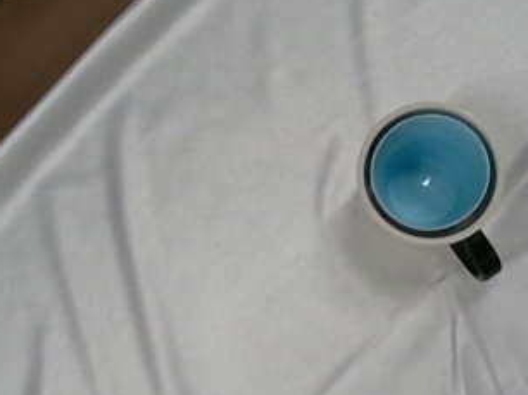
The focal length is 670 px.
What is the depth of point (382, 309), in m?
0.513
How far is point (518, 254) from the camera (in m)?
0.501
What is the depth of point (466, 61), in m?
0.522
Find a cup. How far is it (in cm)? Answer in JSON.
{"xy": [427, 181], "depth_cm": 50.5}
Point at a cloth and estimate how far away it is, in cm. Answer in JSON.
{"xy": [163, 297], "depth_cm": 54.0}
